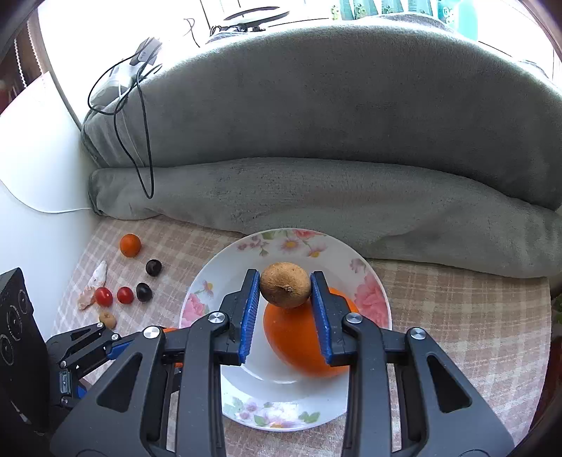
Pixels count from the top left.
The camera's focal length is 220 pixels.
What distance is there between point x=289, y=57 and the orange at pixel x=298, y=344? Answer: 7.9 inches
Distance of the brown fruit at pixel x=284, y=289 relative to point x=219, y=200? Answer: 6.0 inches
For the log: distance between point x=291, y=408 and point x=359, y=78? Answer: 9.8 inches
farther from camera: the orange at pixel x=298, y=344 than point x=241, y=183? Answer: no
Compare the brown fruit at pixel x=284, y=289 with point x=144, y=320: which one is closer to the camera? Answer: the brown fruit at pixel x=284, y=289
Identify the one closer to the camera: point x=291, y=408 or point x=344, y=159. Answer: point x=291, y=408
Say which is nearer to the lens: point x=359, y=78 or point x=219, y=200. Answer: point x=359, y=78
